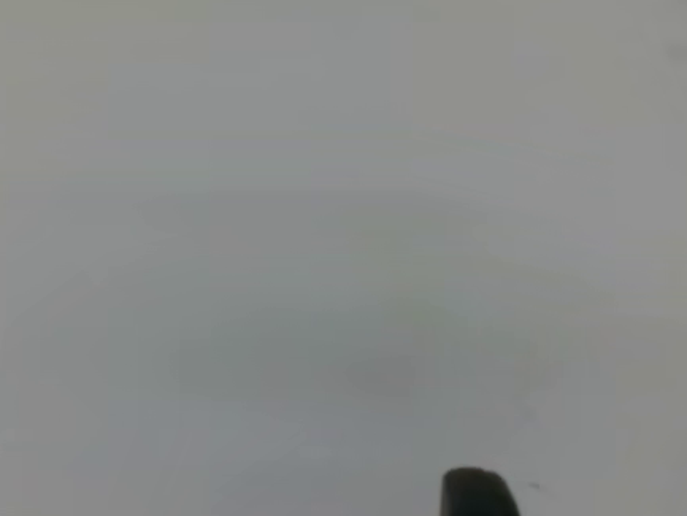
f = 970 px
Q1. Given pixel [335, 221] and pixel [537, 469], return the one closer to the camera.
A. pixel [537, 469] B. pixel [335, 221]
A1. A

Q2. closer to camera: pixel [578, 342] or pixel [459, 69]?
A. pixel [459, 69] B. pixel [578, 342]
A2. B

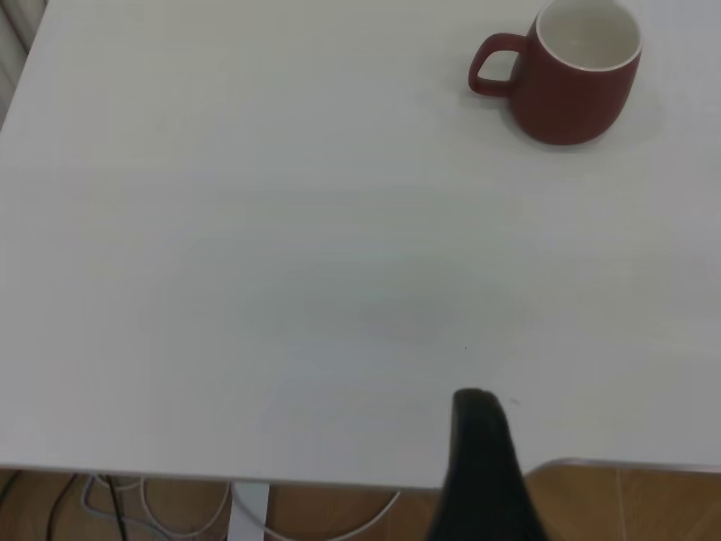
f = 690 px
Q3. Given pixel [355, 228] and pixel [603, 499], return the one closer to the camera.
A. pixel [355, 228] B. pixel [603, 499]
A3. A

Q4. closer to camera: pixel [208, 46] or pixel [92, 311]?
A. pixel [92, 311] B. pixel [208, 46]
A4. A

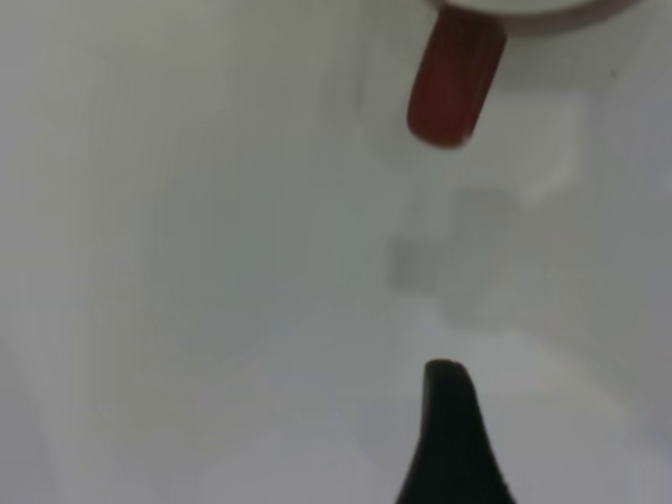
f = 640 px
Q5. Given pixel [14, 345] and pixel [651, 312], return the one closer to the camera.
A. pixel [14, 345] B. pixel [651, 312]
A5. B

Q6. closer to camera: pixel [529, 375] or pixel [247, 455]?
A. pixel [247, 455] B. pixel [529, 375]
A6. B

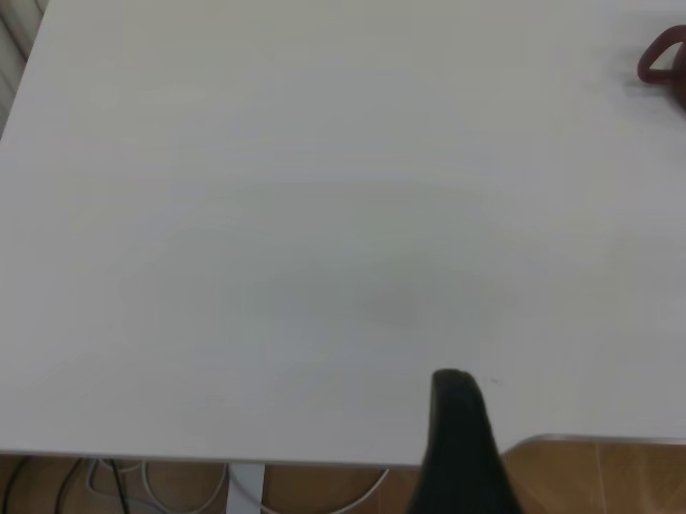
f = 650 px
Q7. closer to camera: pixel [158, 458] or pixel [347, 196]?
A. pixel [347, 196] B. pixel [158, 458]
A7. B

